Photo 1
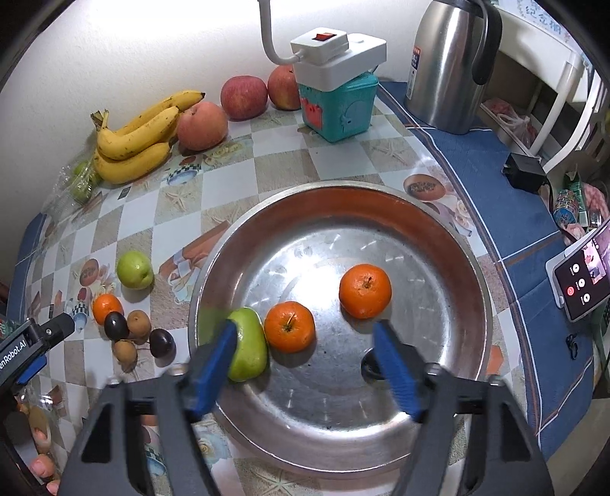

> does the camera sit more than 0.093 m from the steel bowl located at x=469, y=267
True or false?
True
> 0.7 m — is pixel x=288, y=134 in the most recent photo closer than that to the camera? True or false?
True
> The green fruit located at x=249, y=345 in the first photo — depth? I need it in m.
0.152 m from the camera.
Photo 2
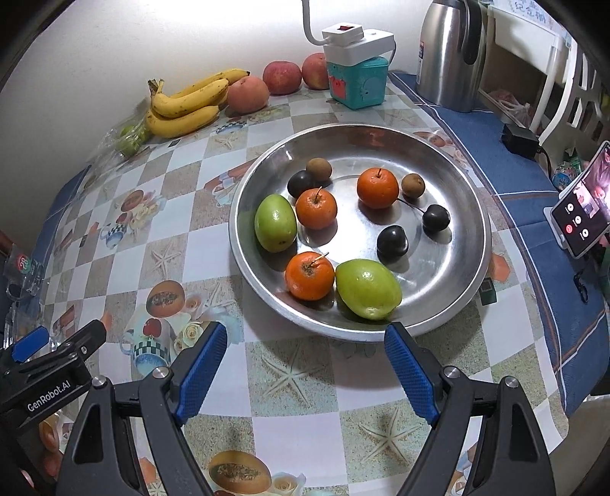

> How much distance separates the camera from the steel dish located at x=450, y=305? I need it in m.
0.136 m or so.
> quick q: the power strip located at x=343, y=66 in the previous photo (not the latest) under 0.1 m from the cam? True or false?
False
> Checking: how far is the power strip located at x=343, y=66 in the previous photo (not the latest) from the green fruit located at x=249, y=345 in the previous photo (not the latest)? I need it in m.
~0.261 m
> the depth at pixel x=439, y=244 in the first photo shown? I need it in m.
That's 0.181 m.
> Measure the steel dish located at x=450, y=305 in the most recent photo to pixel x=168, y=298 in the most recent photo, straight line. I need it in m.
About 0.246 m apart.
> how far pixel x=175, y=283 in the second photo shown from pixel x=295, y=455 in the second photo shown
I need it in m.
Approximately 0.191 m.
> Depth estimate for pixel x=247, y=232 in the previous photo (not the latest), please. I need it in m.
About 0.194 m from the camera.
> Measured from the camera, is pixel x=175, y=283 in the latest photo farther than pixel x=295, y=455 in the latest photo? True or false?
True
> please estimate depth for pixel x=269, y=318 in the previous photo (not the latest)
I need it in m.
Maybe 0.165 m.
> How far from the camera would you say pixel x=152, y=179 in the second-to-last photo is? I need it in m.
Somewhere near 0.275 m.
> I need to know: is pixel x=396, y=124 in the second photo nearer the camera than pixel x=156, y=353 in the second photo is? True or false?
False
